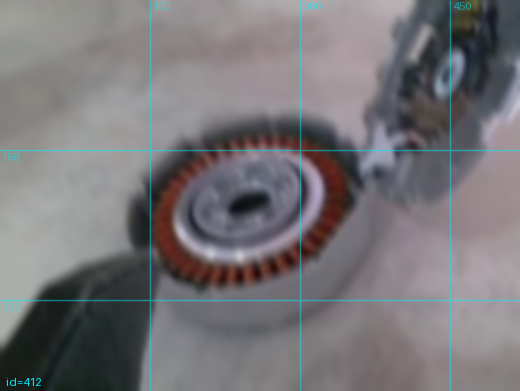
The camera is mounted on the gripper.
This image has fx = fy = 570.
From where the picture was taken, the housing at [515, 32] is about 15.5 centimeters away.
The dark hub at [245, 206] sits 22.6 centimeters from the camera.
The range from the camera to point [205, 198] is 22.4 centimeters.
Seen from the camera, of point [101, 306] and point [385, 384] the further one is point [385, 384].
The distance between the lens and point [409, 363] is 19.0 centimeters.
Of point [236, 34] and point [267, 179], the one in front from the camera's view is point [267, 179].
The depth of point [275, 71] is 32.9 centimeters.
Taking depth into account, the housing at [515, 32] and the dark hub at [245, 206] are 11.6 centimeters apart.
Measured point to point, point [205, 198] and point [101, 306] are 14.6 centimeters apart.
